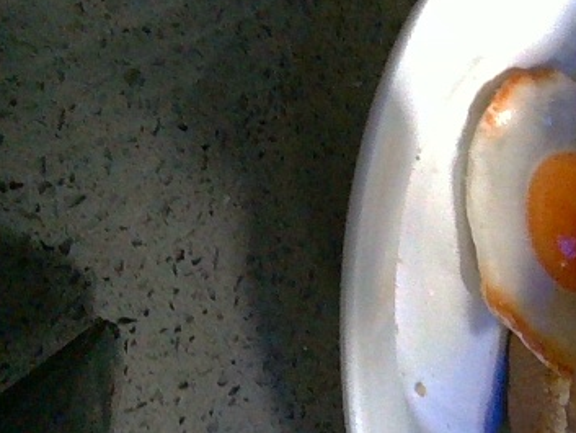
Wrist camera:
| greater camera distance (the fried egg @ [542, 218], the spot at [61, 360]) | fried egg @ [542, 218] |
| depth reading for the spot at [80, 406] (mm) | 87 |
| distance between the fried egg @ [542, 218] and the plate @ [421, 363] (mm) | 54 |
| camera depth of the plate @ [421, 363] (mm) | 172 |
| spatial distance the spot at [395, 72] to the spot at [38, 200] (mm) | 65 |
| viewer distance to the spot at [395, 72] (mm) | 119 |
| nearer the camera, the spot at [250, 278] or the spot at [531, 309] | spot at [250, 278] |
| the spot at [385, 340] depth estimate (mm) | 123 |
